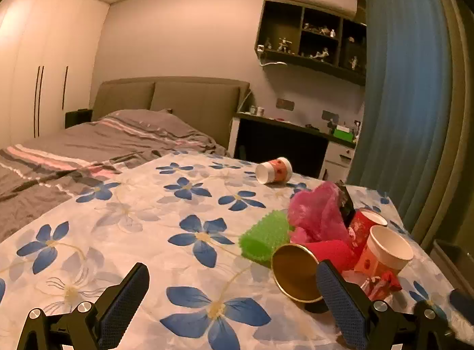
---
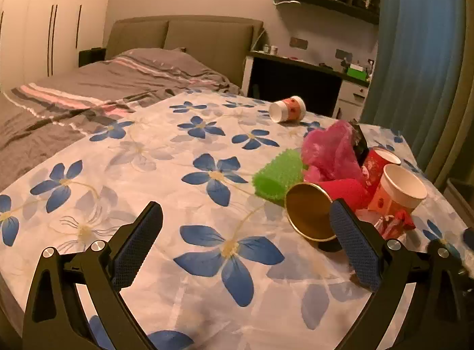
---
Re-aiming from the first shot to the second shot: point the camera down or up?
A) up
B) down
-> B) down
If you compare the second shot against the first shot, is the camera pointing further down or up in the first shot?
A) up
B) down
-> A) up
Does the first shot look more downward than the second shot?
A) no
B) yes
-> A) no
